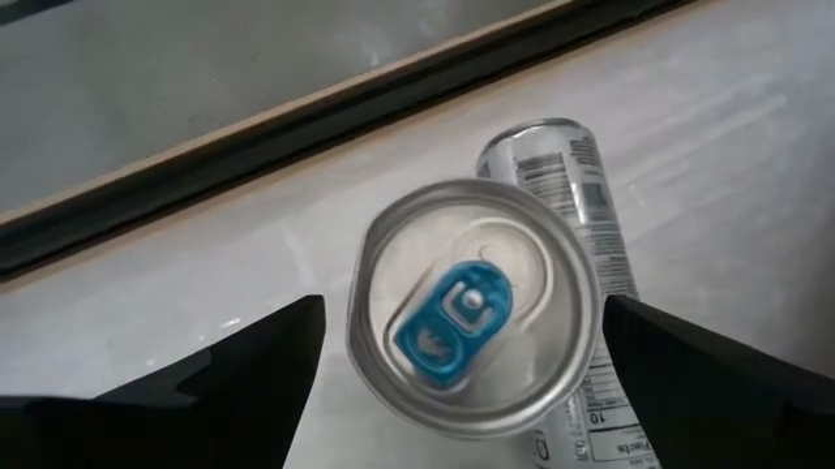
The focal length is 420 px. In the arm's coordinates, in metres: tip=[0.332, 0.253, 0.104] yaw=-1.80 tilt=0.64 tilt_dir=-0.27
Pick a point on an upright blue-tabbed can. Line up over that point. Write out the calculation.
Upright blue-tabbed can: at (471, 306)
Spot straight below the gripper: (460, 312)
Error right in the image ≈ -0.001 m
Error up in the image ≈ -0.002 m
Image right, in the arm's axes = (cos(yaw), sin(yaw)) = (cos(-1.80), sin(-1.80)) = (-0.227, -0.974)
Image up, in the arm's axes = (-sin(yaw), cos(yaw)) = (0.974, -0.227)
Move = error right × image right + error up × image up = -0.001 × (-0.227, -0.974) + (-0.002) × (0.974, -0.227) = (-0.002, 0.001) m
New position = tip + move = (0.332, 0.253) + (-0.002, 0.001) = (0.330, 0.254) m
Distance to move = √((-0.002)² + 0.001²) = 0.002 m
Lined up to begin with (within 0.02 m)? 0.002 < 0.02, so yes
